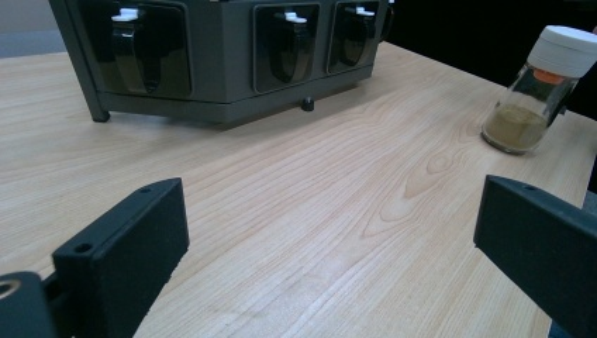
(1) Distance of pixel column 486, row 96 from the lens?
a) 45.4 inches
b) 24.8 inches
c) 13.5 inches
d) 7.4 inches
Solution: b) 24.8 inches
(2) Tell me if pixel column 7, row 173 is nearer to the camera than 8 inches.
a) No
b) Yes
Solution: a) No
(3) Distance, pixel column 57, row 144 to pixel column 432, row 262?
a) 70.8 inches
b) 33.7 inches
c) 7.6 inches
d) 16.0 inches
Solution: d) 16.0 inches
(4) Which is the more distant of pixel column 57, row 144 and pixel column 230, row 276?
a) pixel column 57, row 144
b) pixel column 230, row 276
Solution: a) pixel column 57, row 144
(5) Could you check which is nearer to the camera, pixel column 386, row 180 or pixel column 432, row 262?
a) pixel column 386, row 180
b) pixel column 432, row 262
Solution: b) pixel column 432, row 262
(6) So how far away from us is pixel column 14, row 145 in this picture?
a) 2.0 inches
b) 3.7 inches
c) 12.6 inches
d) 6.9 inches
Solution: c) 12.6 inches
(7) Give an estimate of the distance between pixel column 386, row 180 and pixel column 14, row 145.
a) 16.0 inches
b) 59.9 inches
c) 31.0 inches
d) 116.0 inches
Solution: a) 16.0 inches
